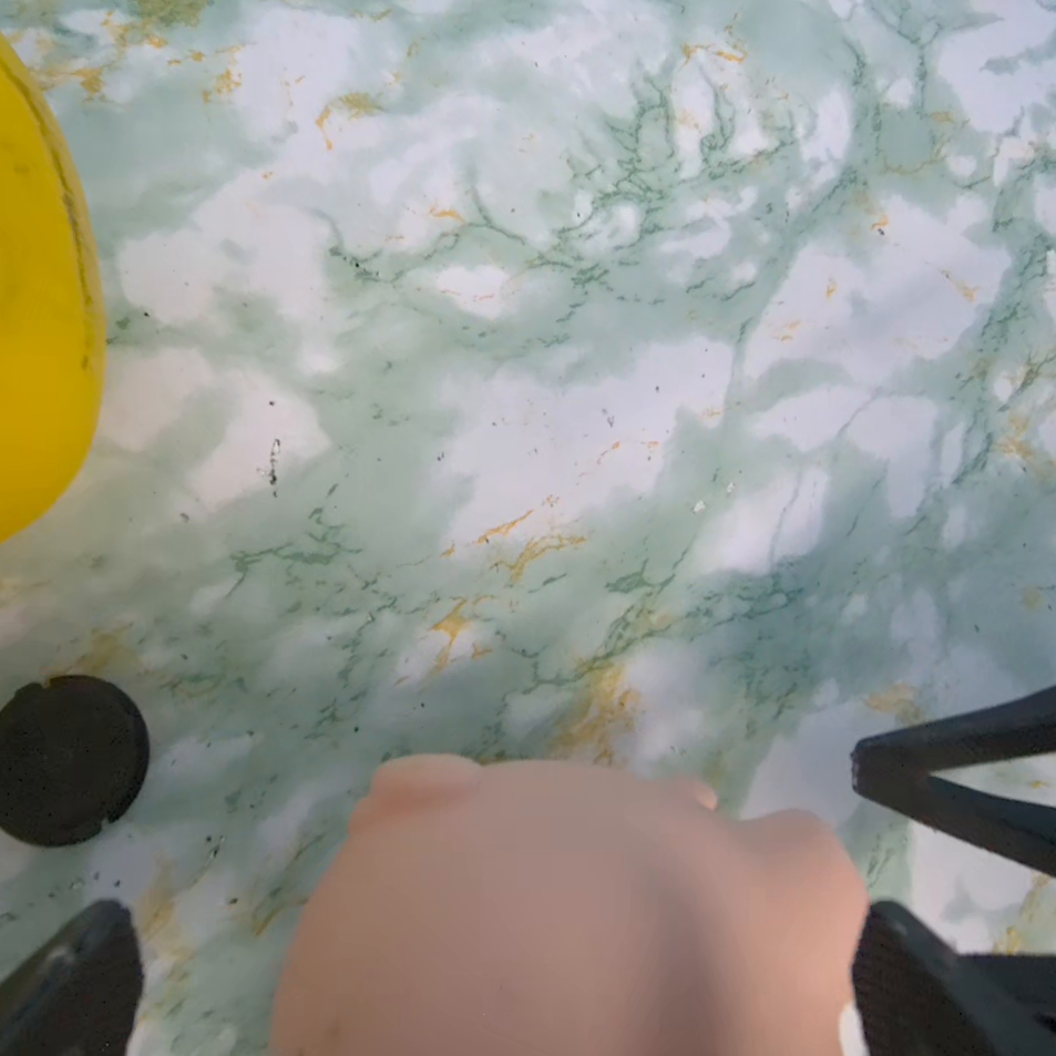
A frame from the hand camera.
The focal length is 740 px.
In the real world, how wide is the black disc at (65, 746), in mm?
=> 35 millimeters, roughly.
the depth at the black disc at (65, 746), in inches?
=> Roughly 6.7 inches from the viewpoint.
